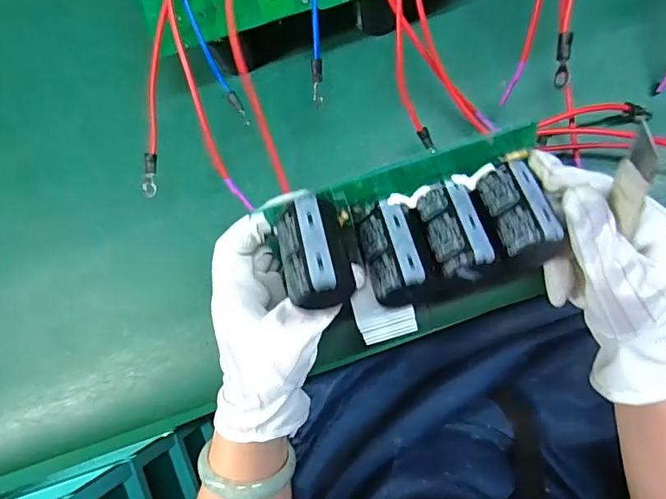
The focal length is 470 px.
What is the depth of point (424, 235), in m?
0.227
